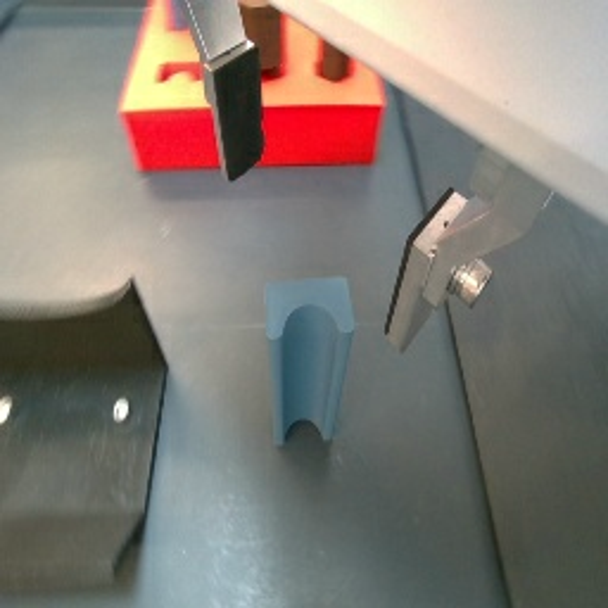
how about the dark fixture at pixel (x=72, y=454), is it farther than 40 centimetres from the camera no
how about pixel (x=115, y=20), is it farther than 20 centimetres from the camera yes
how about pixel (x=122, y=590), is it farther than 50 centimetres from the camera no
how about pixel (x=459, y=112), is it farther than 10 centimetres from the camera no
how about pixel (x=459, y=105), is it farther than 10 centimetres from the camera no
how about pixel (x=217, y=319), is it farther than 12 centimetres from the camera yes
